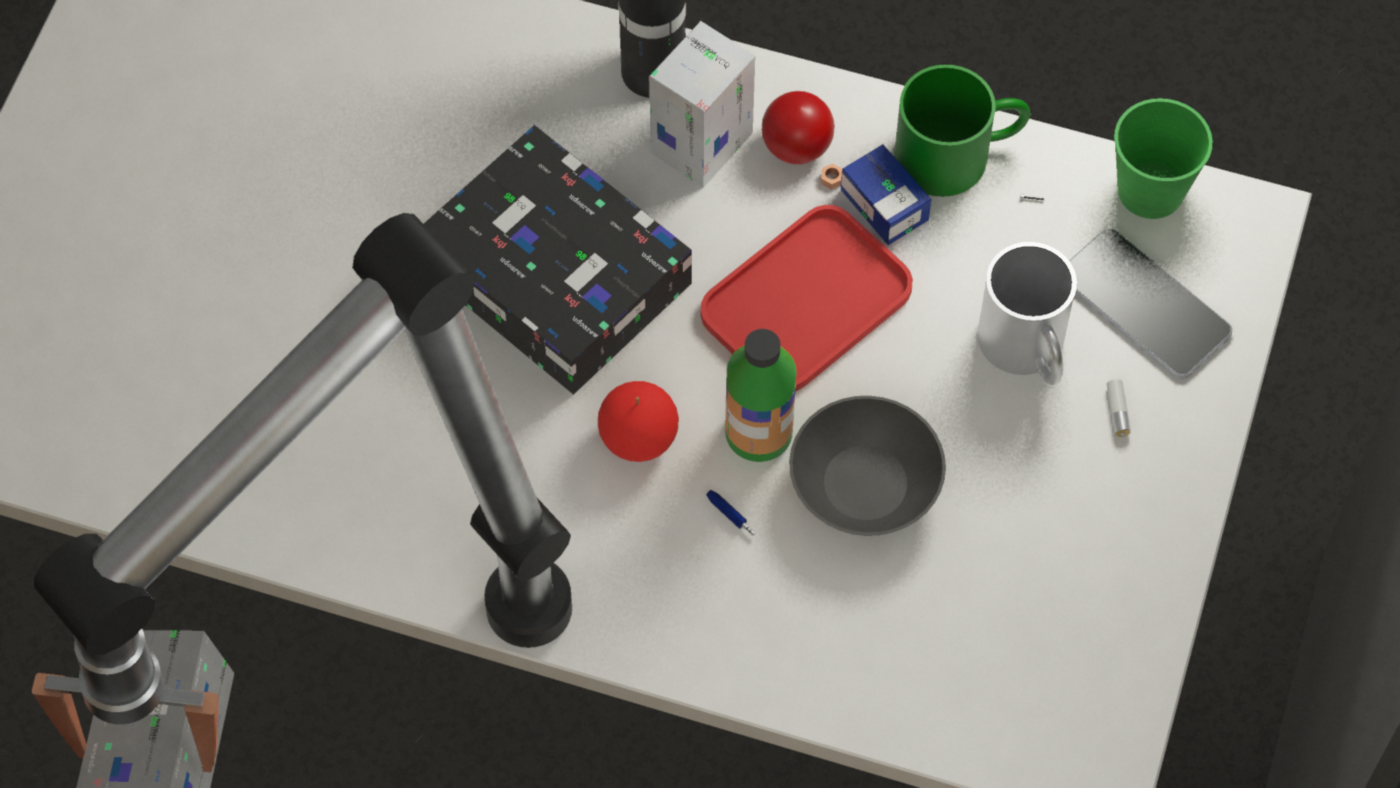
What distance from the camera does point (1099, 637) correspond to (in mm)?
2610

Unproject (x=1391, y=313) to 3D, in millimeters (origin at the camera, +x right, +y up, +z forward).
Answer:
(793, 92, 3558)

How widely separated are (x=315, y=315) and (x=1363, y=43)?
1.54 m

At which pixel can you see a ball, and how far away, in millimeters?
[798,127], 2775 millimeters

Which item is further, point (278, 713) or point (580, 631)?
point (278, 713)

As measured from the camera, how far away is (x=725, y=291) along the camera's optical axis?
2763 millimetres

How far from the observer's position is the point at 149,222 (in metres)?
2.80

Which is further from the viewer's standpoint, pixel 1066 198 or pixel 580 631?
pixel 1066 198

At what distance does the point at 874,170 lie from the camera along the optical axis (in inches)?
109.53

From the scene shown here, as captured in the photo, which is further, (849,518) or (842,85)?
(842,85)

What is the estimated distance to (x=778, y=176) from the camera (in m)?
2.82

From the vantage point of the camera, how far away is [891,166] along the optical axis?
2784 mm

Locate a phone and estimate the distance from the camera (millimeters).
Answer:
[1147, 304], 2752 millimeters

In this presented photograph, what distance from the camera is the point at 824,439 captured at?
2679 millimetres

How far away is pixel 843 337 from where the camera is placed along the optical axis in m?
2.74

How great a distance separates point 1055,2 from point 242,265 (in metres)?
1.34

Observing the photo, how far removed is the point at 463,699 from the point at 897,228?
852 mm

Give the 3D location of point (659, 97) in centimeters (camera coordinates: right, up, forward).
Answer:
(-3.6, 26.2, 274.0)

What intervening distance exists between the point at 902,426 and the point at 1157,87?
1159 millimetres
